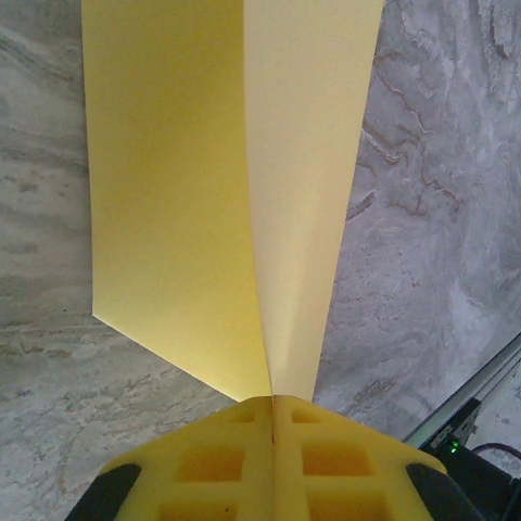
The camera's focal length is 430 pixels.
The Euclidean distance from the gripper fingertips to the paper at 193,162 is 6 cm.
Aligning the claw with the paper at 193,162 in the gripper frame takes 2 cm to the left and 5 cm up.
